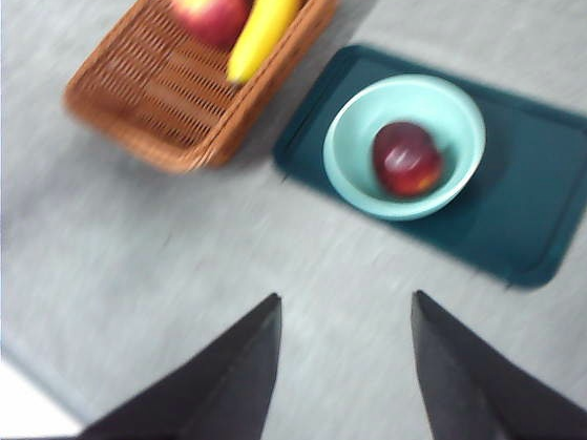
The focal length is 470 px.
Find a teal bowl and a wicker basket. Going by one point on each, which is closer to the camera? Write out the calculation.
Teal bowl: pixel (352, 144), depth ~ 40.1 cm
Wicker basket: pixel (168, 90), depth ~ 50.6 cm
Depths: 40.1 < 50.6
Closer to the camera: teal bowl
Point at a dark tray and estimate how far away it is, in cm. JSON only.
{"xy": [536, 185], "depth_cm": 38.7}
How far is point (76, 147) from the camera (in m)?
0.513
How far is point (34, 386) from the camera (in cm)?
41.3
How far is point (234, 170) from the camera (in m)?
0.459
